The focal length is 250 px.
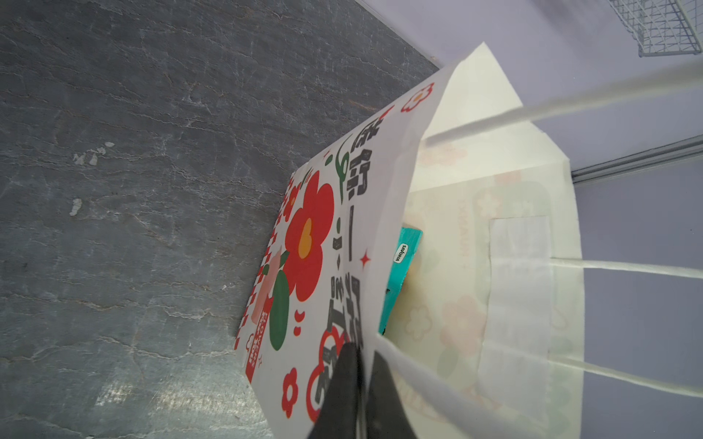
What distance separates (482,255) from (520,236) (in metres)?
0.04

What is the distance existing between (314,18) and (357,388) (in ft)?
1.64

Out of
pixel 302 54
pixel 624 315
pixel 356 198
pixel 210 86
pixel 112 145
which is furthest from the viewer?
pixel 624 315

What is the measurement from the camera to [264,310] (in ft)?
0.73

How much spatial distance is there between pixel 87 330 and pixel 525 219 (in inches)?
16.54

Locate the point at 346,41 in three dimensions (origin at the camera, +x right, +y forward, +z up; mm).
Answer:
(-17, 436, 287)

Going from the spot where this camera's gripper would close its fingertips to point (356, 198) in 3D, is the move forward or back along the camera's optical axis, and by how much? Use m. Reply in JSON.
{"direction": "forward", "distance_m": 0.026}

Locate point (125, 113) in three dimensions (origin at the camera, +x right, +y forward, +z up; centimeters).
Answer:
(-26.2, 28.0, 10.9)

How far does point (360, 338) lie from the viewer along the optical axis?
0.08 m

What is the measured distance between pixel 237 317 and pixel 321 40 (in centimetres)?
41.5

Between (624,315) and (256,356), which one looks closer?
(256,356)

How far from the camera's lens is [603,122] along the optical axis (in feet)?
1.97

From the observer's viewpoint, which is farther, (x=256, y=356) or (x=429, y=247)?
(x=429, y=247)

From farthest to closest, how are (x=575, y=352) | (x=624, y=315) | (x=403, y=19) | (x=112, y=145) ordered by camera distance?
(x=624, y=315) → (x=403, y=19) → (x=112, y=145) → (x=575, y=352)

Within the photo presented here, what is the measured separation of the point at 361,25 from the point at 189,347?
537mm

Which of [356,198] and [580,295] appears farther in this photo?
[580,295]

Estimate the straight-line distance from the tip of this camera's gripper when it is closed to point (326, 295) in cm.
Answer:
4.3

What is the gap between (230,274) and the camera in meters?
0.30

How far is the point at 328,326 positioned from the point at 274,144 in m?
0.29

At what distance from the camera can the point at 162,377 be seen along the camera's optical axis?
0.26 meters

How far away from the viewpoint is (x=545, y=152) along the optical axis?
0.19m

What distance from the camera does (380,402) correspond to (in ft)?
0.21

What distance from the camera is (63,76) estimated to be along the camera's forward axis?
262mm

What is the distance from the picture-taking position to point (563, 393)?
195 mm

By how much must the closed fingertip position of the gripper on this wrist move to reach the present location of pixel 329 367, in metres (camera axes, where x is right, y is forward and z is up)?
(-0.011, 0.015, -0.012)

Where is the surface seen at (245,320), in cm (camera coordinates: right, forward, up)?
(-12.3, 27.3, -10.8)

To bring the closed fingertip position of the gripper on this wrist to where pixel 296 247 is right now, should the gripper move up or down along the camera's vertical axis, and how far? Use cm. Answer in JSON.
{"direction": "up", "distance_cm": 2.7}
